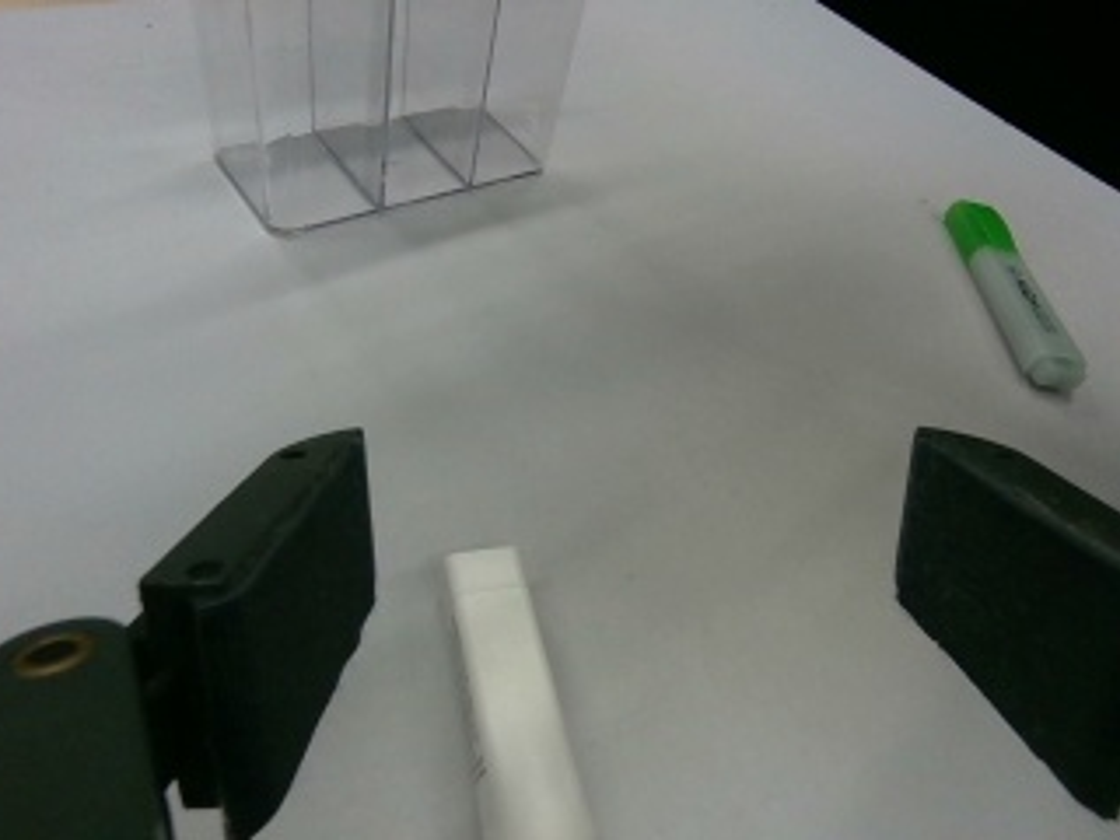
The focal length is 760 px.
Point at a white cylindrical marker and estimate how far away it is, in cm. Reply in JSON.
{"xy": [533, 796], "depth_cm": 15.7}
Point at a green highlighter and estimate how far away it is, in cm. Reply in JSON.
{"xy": [1048, 358], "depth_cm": 31.6}
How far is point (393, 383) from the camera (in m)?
0.247
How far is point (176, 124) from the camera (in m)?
0.306
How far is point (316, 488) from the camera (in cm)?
8.3
